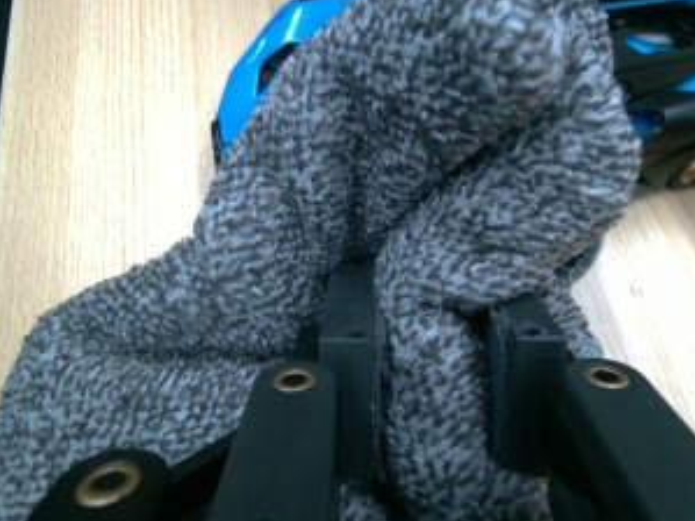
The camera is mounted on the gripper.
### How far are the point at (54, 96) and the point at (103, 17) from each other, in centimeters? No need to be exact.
roughly 3 centimeters

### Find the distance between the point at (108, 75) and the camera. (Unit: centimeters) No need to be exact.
roughly 16 centimeters

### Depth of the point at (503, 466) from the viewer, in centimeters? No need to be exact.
roughly 7 centimeters

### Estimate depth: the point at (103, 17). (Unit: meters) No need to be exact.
roughly 0.17 meters

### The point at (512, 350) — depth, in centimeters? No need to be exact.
roughly 7 centimeters

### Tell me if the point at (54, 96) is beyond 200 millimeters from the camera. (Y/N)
N

